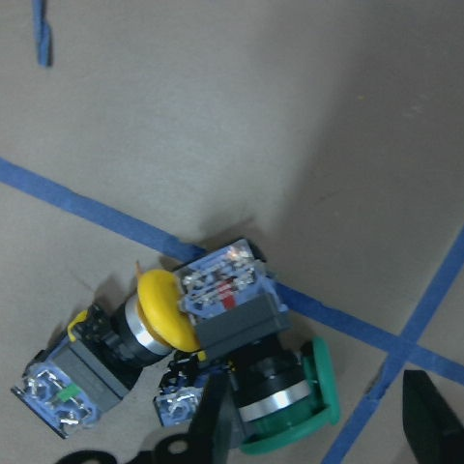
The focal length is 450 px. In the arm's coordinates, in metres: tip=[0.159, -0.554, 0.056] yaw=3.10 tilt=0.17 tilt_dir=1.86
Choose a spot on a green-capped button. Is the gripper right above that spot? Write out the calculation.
Green-capped button: at (282, 400)
Going straight down, the gripper lands at: (306, 354)
Offset right in the picture ~ -0.011 m
Offset up in the picture ~ -0.008 m
Picture right, in the arm's axes = (cos(yaw), sin(yaw)) = (cos(3.10), sin(3.10)) = (-0.999, 0.042)
Picture up, in the arm's axes = (-sin(yaw), cos(yaw)) = (-0.042, -0.999)
Move = offset right * picture right + offset up * picture up = -0.011 * (-0.999, 0.042) + (-0.008) * (-0.042, -0.999) = (0.011, 0.008) m
Target = tip + move = (0.159, -0.554) + (0.011, 0.008) = (0.170, -0.546) m
Distance to move = sqrt(0.011**2 + 0.008**2) = 0.014 m
Lined up (within 0.02 m)? 0.014 < 0.02, so yes
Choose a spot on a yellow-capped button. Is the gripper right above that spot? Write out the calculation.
Yellow-capped button: at (162, 309)
Going straight down, the gripper lands at: (306, 354)
Offset right in the picture ~ -0.057 m
Offset up in the picture ~ 0.023 m
Picture right, in the arm's axes = (cos(yaw), sin(yaw)) = (cos(3.10), sin(3.10)) = (-0.999, 0.042)
Picture up, in the arm's axes = (-sin(yaw), cos(yaw)) = (-0.042, -0.999)
Move = offset right * picture right + offset up * picture up = -0.057 * (-0.999, 0.042) + 0.023 * (-0.042, -0.999) = (0.056, -0.025) m
Target = tip + move = (0.159, -0.554) + (0.056, -0.025) = (0.215, -0.579) m
Distance to move = sqrt(0.056**2 + (-0.025)**2) = 0.061 m
Lined up (within 0.02 m)? 0.061 >= 0.02, so no
